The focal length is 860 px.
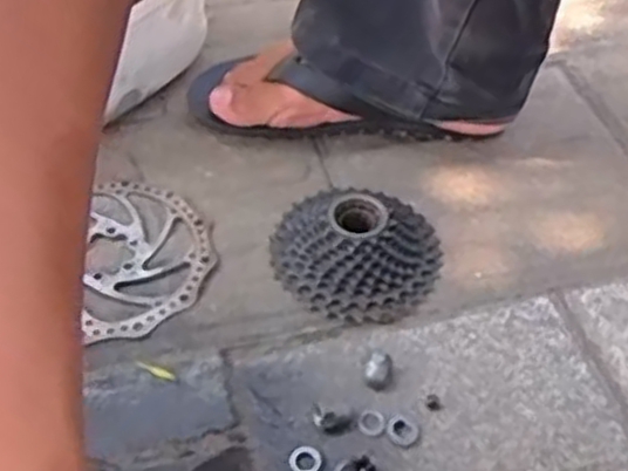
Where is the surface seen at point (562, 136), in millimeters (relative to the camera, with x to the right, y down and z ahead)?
(215, -86, 743)

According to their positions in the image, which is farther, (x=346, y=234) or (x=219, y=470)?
(x=346, y=234)

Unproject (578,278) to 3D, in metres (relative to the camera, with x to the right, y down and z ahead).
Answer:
(0.195, 0.031, 0.632)

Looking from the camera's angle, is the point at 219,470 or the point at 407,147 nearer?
the point at 219,470

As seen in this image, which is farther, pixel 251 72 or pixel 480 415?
pixel 251 72

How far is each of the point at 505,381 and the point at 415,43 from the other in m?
0.251

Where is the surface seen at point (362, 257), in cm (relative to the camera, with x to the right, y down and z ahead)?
(3.4, 1.5, 59.8)

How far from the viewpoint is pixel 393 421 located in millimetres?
543

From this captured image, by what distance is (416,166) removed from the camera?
2.306 ft

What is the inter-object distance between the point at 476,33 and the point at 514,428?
0.901 ft

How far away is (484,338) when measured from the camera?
0.590 meters

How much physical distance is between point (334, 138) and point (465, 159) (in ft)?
0.361

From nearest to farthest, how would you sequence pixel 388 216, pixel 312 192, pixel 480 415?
pixel 480 415
pixel 388 216
pixel 312 192

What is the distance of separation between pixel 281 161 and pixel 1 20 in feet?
1.601

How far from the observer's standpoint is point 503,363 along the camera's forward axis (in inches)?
22.74

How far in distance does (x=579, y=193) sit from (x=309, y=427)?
0.308 meters

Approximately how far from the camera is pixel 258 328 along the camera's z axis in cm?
59.1

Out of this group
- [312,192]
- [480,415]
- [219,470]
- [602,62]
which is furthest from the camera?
[602,62]

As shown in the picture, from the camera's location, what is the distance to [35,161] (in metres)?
0.234

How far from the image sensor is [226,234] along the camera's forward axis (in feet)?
2.121

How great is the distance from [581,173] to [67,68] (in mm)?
552

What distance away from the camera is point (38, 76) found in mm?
231

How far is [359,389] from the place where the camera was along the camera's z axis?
0.555 meters
